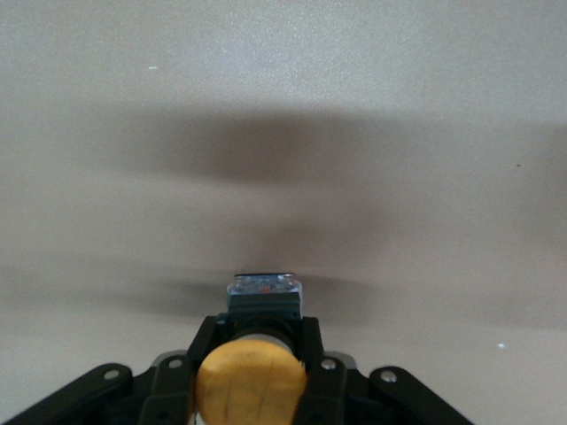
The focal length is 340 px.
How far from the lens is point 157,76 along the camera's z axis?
0.154 m

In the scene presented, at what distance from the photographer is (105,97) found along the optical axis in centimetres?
15.8

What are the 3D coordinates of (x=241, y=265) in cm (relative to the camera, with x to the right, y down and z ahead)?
(-2.4, 2.7, 18.3)

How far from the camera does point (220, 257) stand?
0.181 meters

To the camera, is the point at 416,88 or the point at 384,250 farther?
the point at 384,250

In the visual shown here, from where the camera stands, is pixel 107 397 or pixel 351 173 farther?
pixel 351 173

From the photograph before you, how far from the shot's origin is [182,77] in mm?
154

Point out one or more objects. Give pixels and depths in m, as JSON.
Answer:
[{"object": "yellow button", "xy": [252, 380], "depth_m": 0.108}]

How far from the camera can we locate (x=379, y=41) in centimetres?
14.9

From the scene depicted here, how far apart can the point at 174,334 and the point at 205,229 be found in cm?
6.9

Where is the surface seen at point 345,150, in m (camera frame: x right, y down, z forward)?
(0.028, -0.030, 0.163)

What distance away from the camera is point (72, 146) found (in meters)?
0.165

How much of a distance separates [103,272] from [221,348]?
4.19 inches

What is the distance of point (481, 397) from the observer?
0.208 meters

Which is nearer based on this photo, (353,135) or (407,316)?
(353,135)

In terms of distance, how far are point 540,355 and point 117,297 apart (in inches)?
9.65

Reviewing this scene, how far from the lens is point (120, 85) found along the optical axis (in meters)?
0.156

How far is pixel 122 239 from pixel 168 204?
3.3 cm
